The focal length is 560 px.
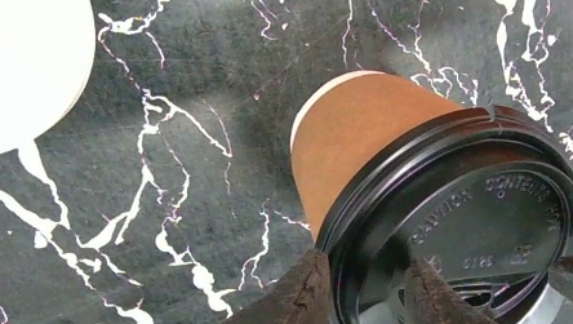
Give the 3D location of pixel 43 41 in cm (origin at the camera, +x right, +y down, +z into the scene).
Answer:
(-7.6, -3.8, 19.4)

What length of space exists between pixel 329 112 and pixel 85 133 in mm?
89

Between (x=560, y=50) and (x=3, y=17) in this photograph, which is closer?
(x=3, y=17)

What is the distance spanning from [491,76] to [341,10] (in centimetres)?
7.8

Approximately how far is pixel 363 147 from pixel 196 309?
143 mm

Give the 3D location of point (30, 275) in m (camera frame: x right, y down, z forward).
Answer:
(-0.100, 0.046, 0.237)

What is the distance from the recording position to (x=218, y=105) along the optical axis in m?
0.223

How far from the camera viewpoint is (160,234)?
0.794 feet

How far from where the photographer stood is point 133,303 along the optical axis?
0.832 ft

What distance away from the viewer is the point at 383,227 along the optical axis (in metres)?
0.137

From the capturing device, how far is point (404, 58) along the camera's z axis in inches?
9.10

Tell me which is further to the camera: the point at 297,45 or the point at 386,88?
the point at 297,45

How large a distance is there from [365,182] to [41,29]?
4.69 inches

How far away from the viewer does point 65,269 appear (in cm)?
23.9

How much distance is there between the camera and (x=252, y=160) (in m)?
0.236

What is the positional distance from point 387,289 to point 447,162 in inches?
1.45

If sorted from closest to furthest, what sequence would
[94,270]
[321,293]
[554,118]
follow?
[321,293]
[94,270]
[554,118]

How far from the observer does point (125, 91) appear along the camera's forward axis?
21.3cm

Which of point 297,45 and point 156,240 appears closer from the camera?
point 297,45

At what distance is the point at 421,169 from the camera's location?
13.8 centimetres

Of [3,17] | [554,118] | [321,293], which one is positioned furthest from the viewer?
[554,118]

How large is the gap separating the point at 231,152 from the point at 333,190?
0.084 m

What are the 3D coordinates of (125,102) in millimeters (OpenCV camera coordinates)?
(-57, -21, 214)
